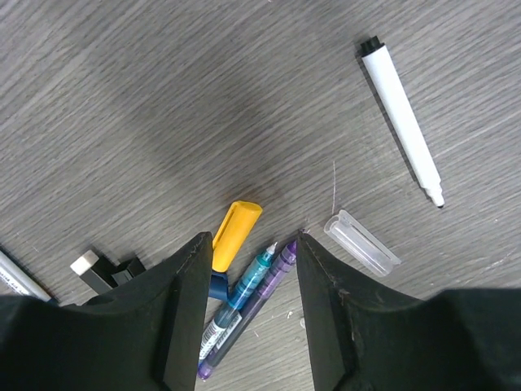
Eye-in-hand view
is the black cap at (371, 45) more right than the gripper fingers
yep

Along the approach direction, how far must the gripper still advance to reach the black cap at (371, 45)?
approx. 5 cm

